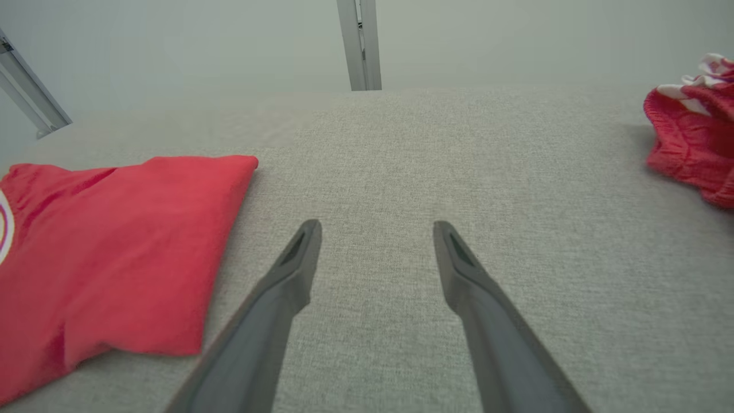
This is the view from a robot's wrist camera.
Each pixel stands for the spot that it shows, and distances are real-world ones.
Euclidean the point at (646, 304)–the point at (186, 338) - 23.4 centimeters
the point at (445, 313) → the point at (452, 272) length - 7.3 centimeters
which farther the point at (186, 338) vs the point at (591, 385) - The point at (186, 338)
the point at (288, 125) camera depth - 31.7 centimeters
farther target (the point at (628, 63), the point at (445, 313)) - The point at (628, 63)
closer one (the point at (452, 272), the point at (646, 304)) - The point at (452, 272)
